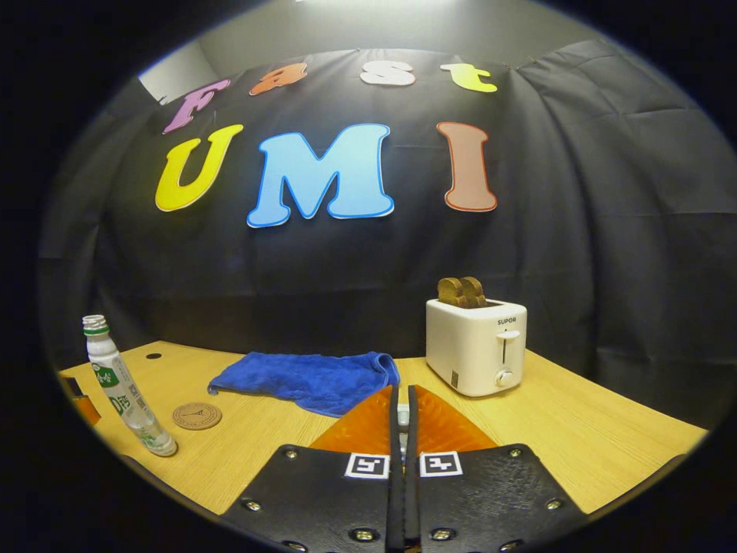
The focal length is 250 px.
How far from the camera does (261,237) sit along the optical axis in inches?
21.65

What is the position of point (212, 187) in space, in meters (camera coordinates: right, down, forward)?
(-0.449, -0.282, 0.551)

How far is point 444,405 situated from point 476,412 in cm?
24.2

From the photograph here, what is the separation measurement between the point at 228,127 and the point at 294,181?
0.397 metres

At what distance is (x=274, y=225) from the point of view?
54.8 centimetres

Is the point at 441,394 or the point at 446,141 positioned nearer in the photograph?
the point at 441,394

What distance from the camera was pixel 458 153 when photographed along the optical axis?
566mm

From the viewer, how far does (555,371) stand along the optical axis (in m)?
0.323

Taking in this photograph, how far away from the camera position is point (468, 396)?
12.51 inches

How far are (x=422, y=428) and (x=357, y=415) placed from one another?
33mm

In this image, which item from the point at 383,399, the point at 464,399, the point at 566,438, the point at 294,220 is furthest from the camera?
the point at 294,220

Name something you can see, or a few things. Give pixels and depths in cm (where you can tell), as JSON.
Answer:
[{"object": "blue cloth", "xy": [307, 380], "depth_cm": 38.7}, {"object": "round brown coaster", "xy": [196, 416]}, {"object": "bottle", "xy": [122, 395]}]

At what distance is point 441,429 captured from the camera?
0.269 ft

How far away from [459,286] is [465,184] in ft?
1.147

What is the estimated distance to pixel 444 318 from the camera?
1.278 ft

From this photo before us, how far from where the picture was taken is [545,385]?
285 mm

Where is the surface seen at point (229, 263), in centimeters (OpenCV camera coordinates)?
(-35.5, -4.0, 55.3)

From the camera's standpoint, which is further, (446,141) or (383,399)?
(446,141)
